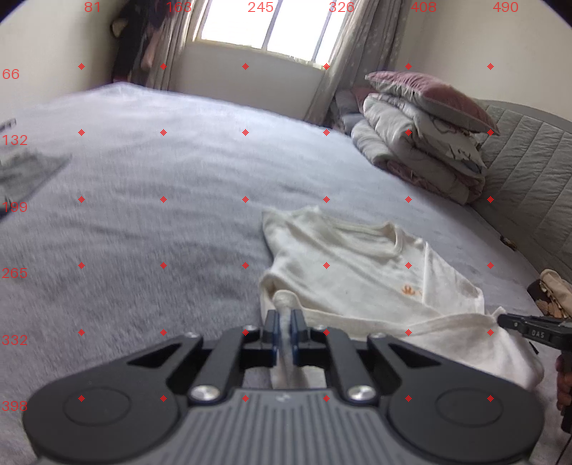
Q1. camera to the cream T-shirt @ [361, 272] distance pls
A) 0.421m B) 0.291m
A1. B

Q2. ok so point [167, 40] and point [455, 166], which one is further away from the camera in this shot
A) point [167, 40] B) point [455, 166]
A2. A

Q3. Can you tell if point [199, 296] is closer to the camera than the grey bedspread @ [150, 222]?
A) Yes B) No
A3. A

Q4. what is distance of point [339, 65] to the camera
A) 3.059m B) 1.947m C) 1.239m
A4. B

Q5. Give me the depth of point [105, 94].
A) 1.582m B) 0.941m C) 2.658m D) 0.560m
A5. B

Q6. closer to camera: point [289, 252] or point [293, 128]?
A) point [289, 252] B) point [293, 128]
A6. A

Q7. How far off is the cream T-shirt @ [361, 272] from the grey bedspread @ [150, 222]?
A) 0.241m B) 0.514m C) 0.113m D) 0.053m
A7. A

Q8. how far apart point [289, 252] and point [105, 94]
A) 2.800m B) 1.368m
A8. B

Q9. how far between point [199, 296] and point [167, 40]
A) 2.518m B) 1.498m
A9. A

